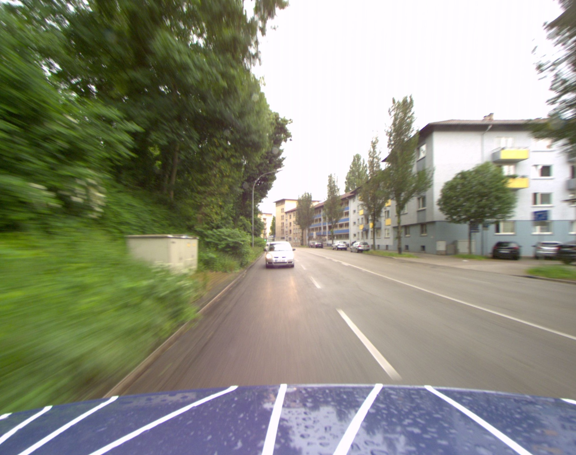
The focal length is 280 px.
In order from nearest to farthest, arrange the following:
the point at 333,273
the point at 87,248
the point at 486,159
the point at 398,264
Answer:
the point at 87,248, the point at 333,273, the point at 398,264, the point at 486,159

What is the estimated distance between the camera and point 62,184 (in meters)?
6.95

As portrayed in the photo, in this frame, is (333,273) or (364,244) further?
(364,244)

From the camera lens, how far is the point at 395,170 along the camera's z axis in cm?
2530

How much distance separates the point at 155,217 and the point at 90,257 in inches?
345

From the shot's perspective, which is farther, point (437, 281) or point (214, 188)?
point (214, 188)

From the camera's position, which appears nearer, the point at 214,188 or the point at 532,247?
the point at 214,188

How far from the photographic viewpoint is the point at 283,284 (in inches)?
389

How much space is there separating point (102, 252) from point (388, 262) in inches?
601

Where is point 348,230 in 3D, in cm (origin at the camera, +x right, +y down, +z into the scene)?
(1439, 84, 6691)

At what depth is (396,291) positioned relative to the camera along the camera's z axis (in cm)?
827

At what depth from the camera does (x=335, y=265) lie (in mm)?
15785

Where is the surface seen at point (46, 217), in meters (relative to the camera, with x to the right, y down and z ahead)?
(-5.85, -0.24, 6.79)

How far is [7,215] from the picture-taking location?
5.91m

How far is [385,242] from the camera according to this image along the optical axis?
1711 inches

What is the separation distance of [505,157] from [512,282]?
23.6 meters

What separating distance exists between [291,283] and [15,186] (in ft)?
25.5

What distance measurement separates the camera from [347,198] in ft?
228

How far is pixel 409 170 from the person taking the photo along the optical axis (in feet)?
89.6

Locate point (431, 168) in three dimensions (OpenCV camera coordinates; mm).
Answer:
(12623, -5104, 25178)

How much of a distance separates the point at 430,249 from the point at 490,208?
6846 mm

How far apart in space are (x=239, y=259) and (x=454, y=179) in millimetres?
18951

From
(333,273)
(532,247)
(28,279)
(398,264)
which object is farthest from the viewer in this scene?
(532,247)
